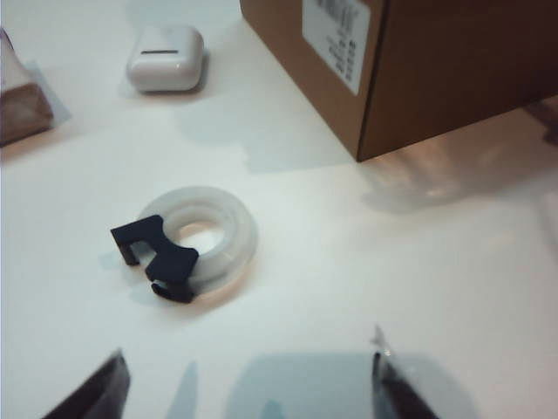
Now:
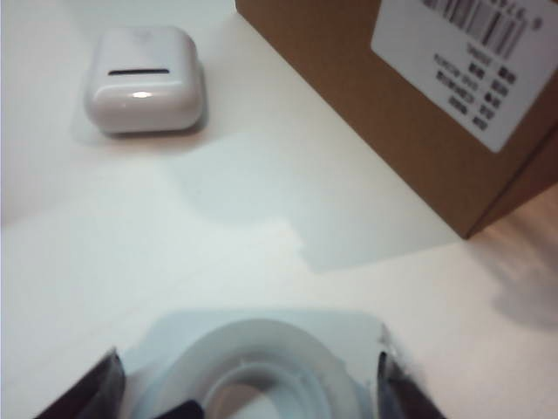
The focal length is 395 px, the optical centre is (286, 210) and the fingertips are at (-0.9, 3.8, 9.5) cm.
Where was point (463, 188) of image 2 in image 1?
[350, 123]
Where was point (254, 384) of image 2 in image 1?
[203, 224]
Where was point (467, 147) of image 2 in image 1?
[346, 95]
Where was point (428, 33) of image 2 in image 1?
[322, 23]
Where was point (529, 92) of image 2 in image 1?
[361, 53]
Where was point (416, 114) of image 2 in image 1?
[325, 77]
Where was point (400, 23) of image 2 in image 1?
[312, 17]
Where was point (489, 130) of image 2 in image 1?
[352, 81]
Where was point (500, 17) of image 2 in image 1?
[344, 11]
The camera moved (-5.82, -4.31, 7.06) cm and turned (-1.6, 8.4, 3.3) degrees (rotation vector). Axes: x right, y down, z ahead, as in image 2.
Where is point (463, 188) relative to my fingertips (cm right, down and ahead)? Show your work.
Match in image 1: (350, 123)
Lens distortion: small
Without the rotation = (350, 123) rotated by (1.6, -8.4, -3.3) degrees = (286, 111)
Disparity in x = 286 - 463 = -177 px
Pixels from centre = 286 - 286 = 0 px
Depth = (focal length × move right - pixels from centre × move ahead) / disparity = (395 × (-5.82) - 0 × 7.06) / (-177) = (-2298.9 - 0) / (-177) = -2298.9 / (-177) = 13.0 cm
Right of the camera = (x - centre x) × depth / focal length = (463 - 286) × 13.0 / 395 = 5.8 cm
Down from the camera = (y - centre y) × depth / focal length = (188 - 210) × 13.0 / 395 = -0.7 cm
Offset = (right, down, depth) - fingertips = (5.8, -0.7, 13.0) - (-0.9, 3.8, 9.5) = (6.7, -4.5, 3.5) cm
Between the fingers? no
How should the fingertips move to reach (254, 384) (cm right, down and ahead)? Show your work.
Match in image 1: (203, 224)
Lens distortion: small
Without the rotation = (203, 224) rotated by (1.6, -8.4, -3.3) degrees = (141, 220)
Disparity in y = 220 - 384 = -164 px
Pixels from centre = 220 - 210 = 10 px
Depth = (focal length × move down - pixels from centre × move ahead) / disparity = (395 × (-4.31) - 10 × 7.06) / (-164) = (-1702.45 - 70.6) / (-164) = -1773.05 / (-164) = 10.8 cm
Right of the camera = (x - centre x) × depth / focal length = (254 - 286) × 10.8 / 395 = -0.9 cm
Down from the camera = (y - centre y) × depth / focal length = (384 - 210) × 10.8 / 395 = 4.8 cm
Offset = (right, down, depth) - fingertips = (-0.9, 4.8, 10.8) - (-0.9, 3.8, 9.5) = (0.0, 1.0, 1.3) cm
Between the fingers? maybe
